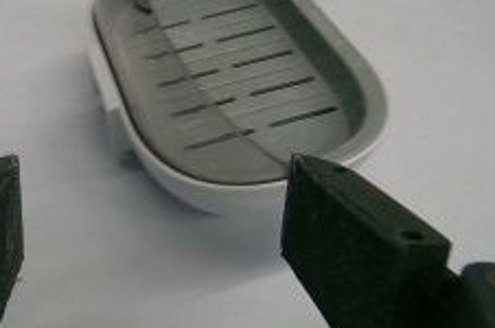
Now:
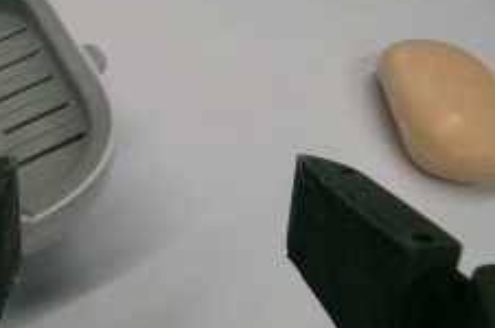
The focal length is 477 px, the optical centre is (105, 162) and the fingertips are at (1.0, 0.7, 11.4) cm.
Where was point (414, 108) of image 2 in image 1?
out of view
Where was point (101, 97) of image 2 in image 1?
[371, 74]
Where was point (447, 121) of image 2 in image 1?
out of view
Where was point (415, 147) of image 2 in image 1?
out of view
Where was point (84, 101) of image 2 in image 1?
[350, 75]
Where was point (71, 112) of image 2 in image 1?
[318, 86]
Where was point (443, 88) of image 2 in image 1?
out of view
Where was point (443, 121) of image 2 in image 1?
out of view
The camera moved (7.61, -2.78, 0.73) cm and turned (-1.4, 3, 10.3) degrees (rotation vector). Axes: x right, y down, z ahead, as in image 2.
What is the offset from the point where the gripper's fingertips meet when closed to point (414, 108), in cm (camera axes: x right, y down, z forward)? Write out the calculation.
Same point in image 1: out of view, so can't triangulate
Depth by eye ~ 22.2 cm
Right of the camera = (x - centre x) * depth / focal length = (414 - 105) * 22.2 / 477 = 14.4 cm
Down from the camera = (y - centre y) * depth / focal length = (108 - 162) * 22.2 / 477 = -2.5 cm
From the fingertips = (right, down, depth) - fingertips = (14.4, -2.5, 22.2) - (1.0, 0.7, 11.4) = (13.4, -3.2, 10.8) cm
Between the fingers? no
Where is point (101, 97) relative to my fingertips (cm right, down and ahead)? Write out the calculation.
Same point in image 1: (371, 74)
Lens distortion: small
With the camera's turn undone = (371, 74) rotated by (1.4, -3, -10.3) degrees = (320, 21)
Shift in x = 320 - 101 = 219 px
Pixels from centre = 320 - 105 = 215 px
Depth = (focal length * move right - pixels from centre * move ahead) / shift = (477 * 7.61 - 215 * 0.73) / 219 = (3629.97 - 156.95) / 219 = 3473.02 / 219 = 15.9 cm
Right of the camera = (x - centre x) * depth / focal length = (101 - 105) * 15.9 / 477 = -0.1 cm
Down from the camera = (y - centre y) * depth / focal length = (97 - 162) * 15.9 / 477 = -2.2 cm
From the fingertips = (right, down, depth) - fingertips = (-0.1, -2.2, 15.9) - (1.0, 0.7, 11.4) = (-1.1, -2.9, 4.5) cm
Between the fingers? no
